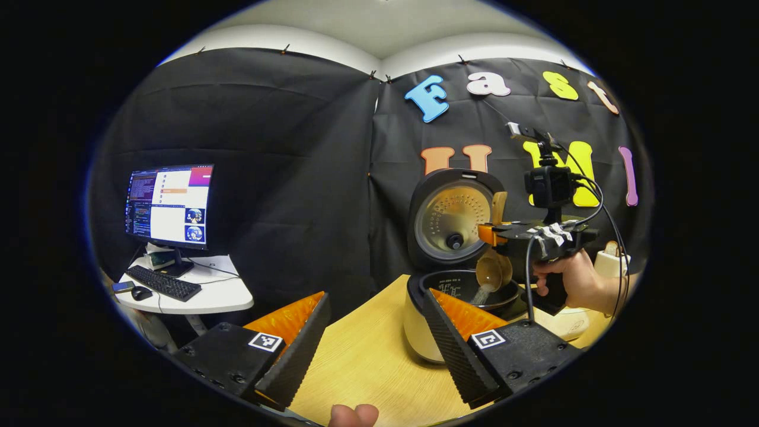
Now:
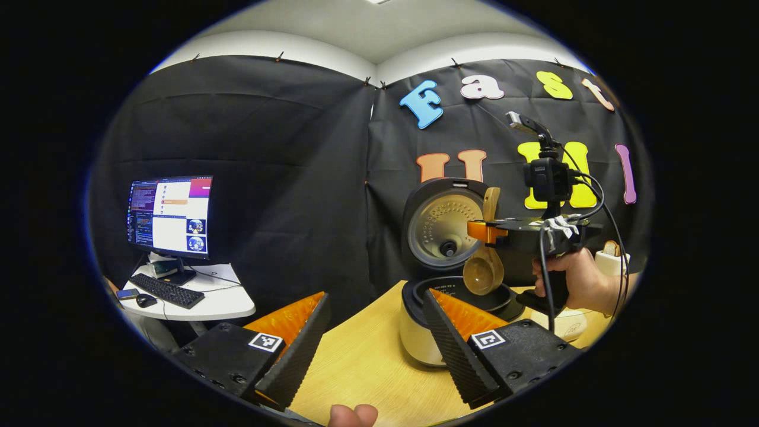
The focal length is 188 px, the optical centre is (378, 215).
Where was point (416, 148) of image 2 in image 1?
[421, 141]
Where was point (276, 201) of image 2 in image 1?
[277, 192]
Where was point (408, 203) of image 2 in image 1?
[415, 194]
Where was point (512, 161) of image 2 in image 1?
[517, 157]
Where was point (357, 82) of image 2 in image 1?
[363, 75]
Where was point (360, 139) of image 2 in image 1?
[364, 131]
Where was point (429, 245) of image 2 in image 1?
[435, 237]
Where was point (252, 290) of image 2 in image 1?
[251, 282]
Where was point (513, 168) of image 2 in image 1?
[518, 164]
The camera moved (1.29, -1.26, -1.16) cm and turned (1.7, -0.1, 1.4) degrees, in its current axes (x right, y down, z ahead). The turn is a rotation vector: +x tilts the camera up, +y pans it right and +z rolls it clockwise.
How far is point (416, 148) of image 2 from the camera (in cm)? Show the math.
Same point in image 1: (421, 141)
Lens distortion: too large to triangulate
Estimated depth ≈ 86.5 cm
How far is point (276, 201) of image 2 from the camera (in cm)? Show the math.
Same point in image 1: (277, 192)
Lens distortion: too large to triangulate
Estimated depth ≈ 70.7 cm
